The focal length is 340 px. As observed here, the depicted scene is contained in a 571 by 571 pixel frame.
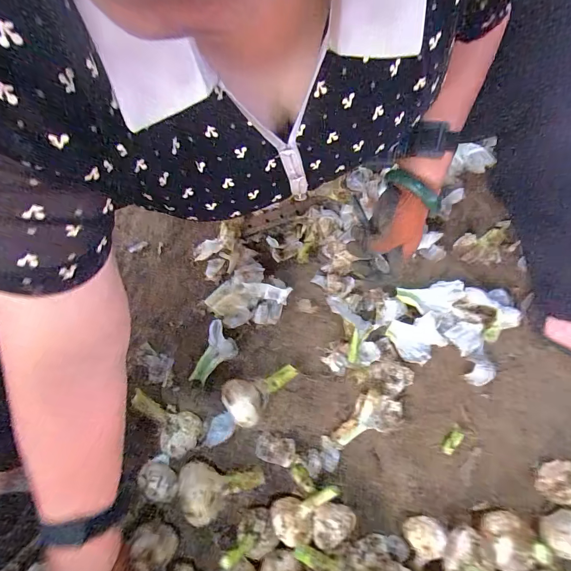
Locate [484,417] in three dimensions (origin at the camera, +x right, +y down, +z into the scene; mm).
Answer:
(276, 183, 475)

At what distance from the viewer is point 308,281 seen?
0.586 m

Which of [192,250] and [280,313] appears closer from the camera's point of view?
[280,313]

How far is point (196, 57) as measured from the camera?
179 millimetres

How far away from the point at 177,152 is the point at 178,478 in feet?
1.293

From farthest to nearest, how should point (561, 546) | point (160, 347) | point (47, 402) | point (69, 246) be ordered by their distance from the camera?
point (160, 347)
point (561, 546)
point (47, 402)
point (69, 246)

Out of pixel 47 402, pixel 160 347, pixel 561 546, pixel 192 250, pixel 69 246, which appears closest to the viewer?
pixel 69 246

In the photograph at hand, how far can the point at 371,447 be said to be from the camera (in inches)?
18.51

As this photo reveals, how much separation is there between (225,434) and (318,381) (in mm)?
153

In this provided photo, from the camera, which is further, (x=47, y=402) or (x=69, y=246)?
(x=47, y=402)

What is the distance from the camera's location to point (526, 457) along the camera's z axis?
1.485ft

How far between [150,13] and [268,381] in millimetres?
423

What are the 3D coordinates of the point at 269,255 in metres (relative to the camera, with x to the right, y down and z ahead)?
(-0.028, -0.053, 0.609)

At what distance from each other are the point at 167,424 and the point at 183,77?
0.409 m

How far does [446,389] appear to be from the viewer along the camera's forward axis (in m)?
0.500

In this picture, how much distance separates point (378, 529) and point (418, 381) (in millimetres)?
196

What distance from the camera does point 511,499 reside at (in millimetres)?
427

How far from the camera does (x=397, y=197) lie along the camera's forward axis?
1.267 ft

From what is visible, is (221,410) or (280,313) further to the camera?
(280,313)

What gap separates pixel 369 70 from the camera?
0.227 meters

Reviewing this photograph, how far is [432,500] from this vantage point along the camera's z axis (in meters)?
0.435

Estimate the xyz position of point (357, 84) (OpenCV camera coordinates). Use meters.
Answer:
(0.049, -0.136, 0.232)

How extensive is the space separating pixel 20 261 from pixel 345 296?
43.8 centimetres
